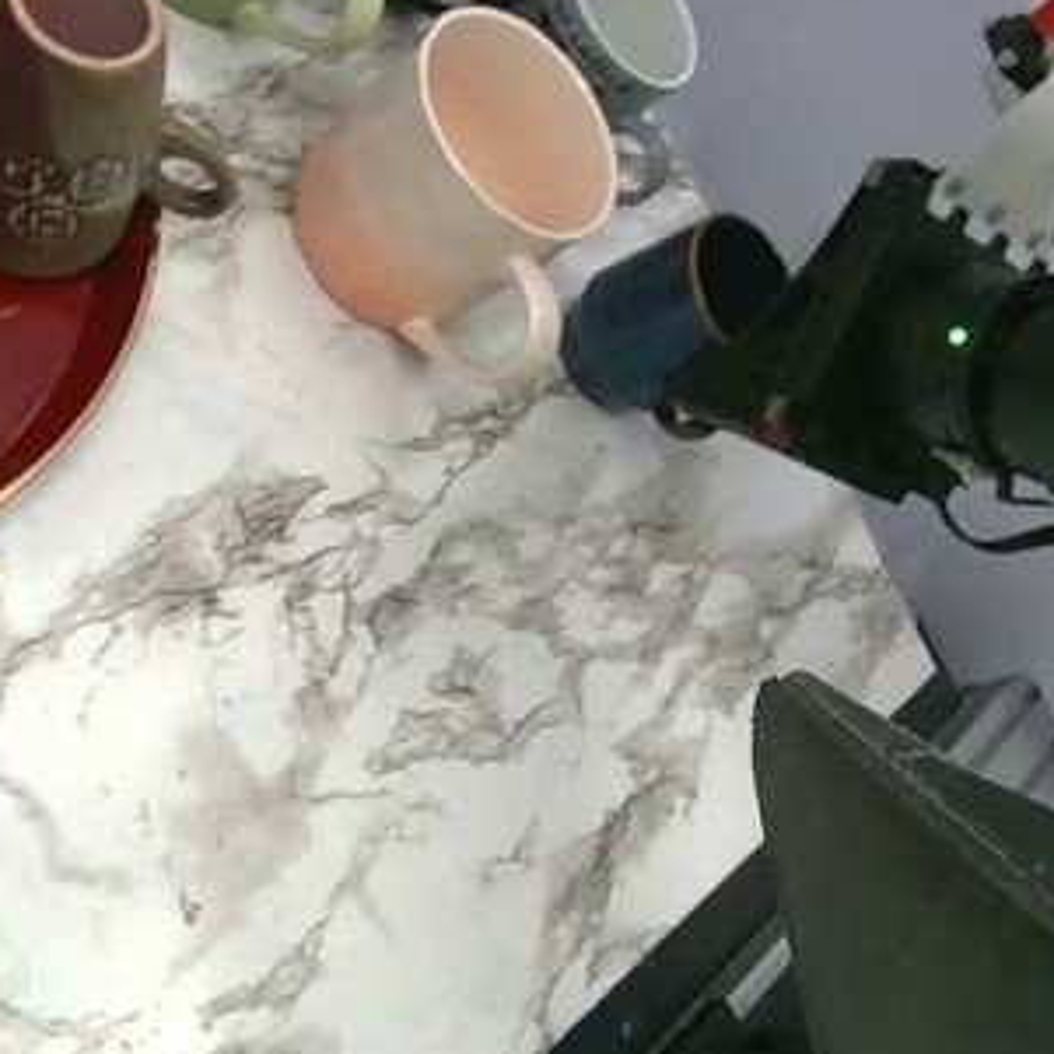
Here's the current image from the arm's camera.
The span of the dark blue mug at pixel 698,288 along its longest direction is 9.5 cm.
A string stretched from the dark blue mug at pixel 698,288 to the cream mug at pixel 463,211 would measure 11.5 cm.
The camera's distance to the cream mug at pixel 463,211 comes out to 44.6 cm.
